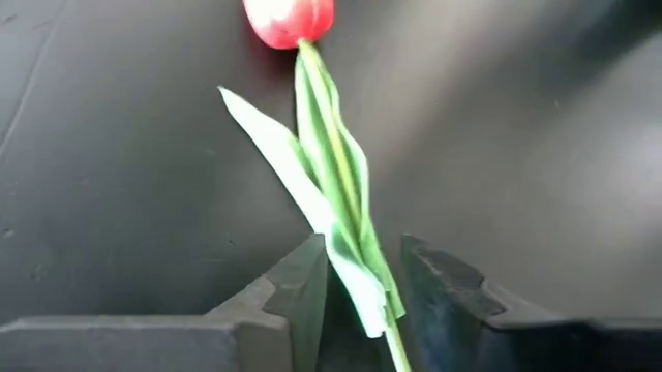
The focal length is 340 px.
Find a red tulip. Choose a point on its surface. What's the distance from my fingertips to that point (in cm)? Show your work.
Where the fingertips would meet: pixel (365, 247), depth ≈ 11.0 cm
Red tulip: pixel (288, 21), depth ≈ 10.6 cm
Forward = object depth - fingertip depth = 10.6 - 11.0 = -0.4 cm
Right of the fingertips ≈ -2.5 cm
Down from the fingertips ≈ -7.3 cm
Total distance = sqrt(forward^2 + right^2 + down^2) = sqrt((-0.4)^2 + (-2.5)^2 + (-7.3)^2) = 7.7 cm
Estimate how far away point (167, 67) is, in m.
0.115
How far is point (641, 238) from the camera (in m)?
0.148
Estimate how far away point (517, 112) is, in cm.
14.8
